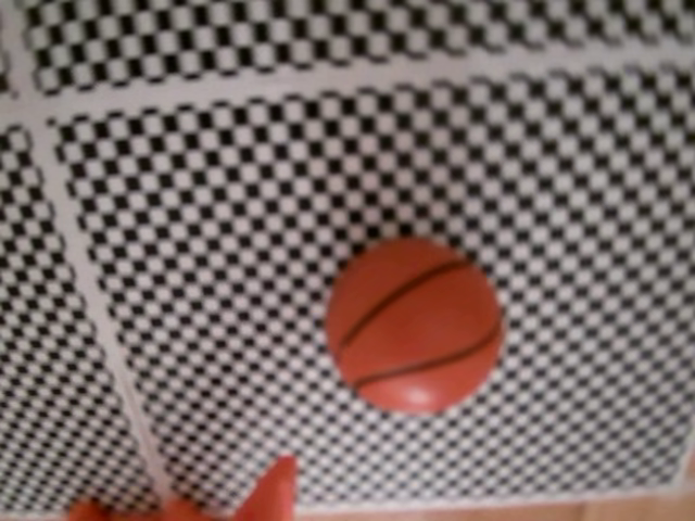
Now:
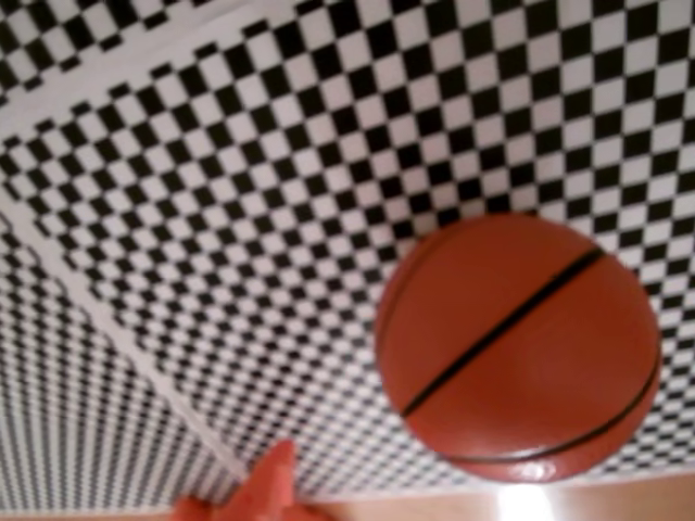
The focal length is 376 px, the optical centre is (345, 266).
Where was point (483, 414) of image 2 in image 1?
[387, 337]
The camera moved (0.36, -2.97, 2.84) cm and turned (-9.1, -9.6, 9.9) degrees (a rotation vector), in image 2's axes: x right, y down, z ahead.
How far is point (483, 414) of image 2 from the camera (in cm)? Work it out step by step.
In image 1: (387, 337)
Lens distortion: small
Without the rotation = (387, 337) rotated by (9.1, 9.6, -9.9) degrees = (458, 264)
Shift in y = 264 - 414 = -150 px
Pixels from centre = 264 - 266 = -2 px
Depth = (focal length * move down - pixels from centre * move ahead) / shift = (376 * (-2.97) - (-2) * 2.84) / (-150) = (-1116.72 - (-5.68)) / (-150) = -1111.04 / (-150) = 7.4 cm
